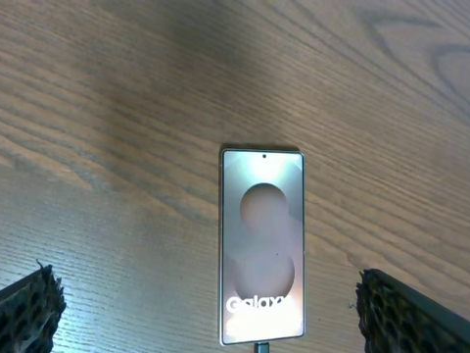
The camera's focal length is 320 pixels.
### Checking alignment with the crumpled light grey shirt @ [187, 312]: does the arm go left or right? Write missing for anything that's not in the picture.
missing

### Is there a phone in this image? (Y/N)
Y

